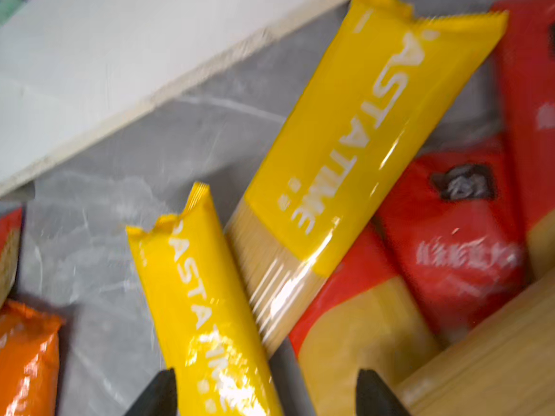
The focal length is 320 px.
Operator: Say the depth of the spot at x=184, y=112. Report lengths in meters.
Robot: 0.324
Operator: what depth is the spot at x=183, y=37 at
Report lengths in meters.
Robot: 0.246
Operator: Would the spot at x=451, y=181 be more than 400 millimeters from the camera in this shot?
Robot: No
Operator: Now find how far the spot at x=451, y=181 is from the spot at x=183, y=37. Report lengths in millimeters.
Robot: 213
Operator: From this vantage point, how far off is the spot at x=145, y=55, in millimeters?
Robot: 263
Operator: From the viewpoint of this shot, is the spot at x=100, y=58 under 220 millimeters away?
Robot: No
